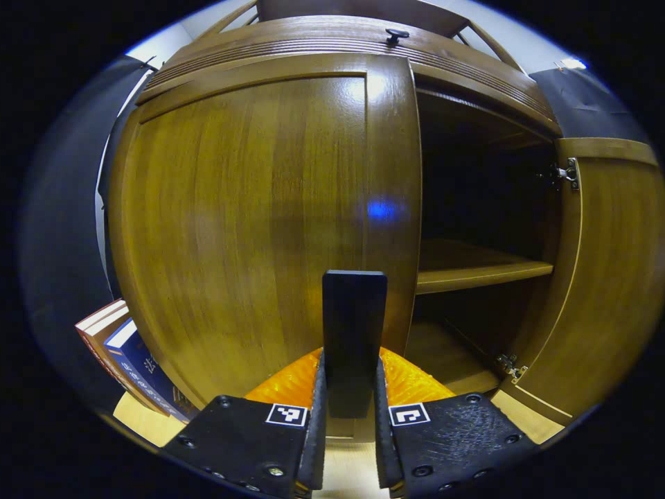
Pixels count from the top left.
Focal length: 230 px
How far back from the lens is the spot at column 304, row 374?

10.0 centimetres.

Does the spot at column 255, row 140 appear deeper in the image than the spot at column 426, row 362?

No.

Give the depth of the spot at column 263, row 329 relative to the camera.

16.5 centimetres.

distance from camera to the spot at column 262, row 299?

15.9 centimetres.

